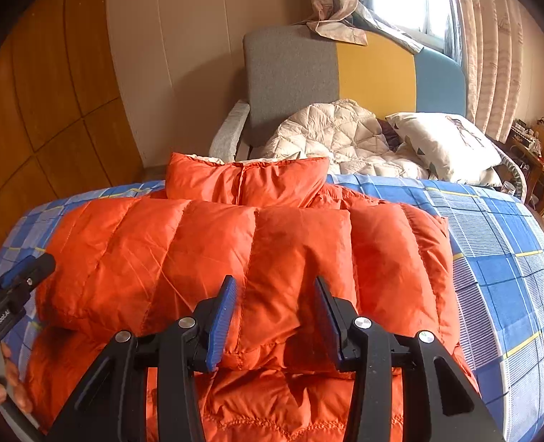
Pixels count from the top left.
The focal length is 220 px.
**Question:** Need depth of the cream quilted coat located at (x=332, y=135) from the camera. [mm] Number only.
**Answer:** 673

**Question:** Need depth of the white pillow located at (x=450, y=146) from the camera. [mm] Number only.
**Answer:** 491

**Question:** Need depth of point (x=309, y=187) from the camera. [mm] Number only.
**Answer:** 267

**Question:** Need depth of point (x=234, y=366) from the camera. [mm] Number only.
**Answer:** 125

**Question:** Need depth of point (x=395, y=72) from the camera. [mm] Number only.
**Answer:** 674

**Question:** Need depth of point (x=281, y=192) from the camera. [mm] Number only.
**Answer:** 260

